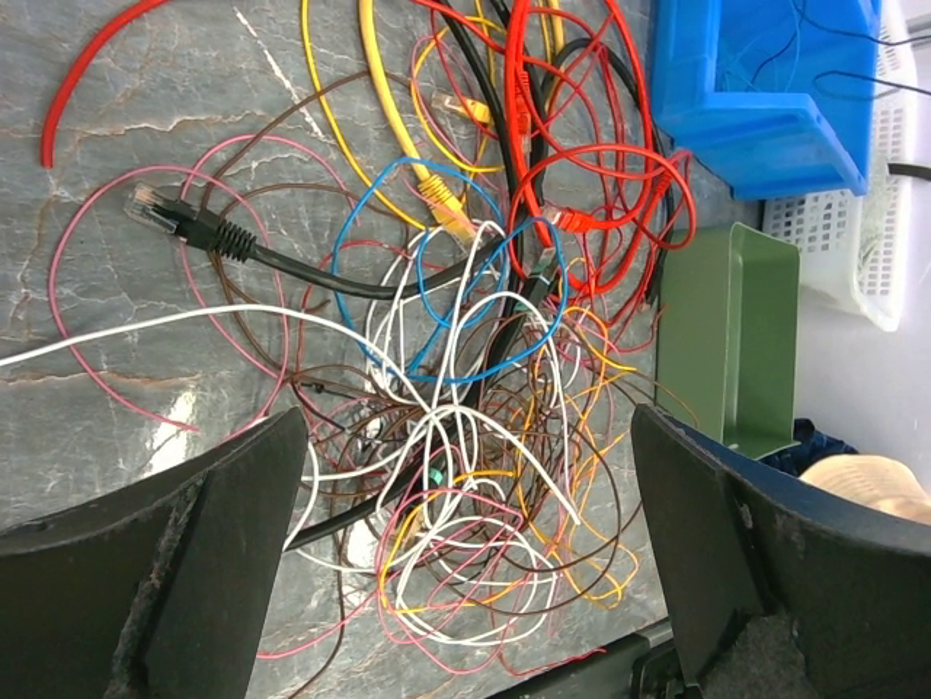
Q1. Taking x to grow rightward, would the offset dx = x_centre - x_object for the green tray at pixel (725, 342) be negative or positive?
Options: positive | negative
A1. negative

Q2. Scanning sideways across the image, starting from which edge, left or right, would the green tray at pixel (725, 342) turn up later?
Options: left | right
A2. left

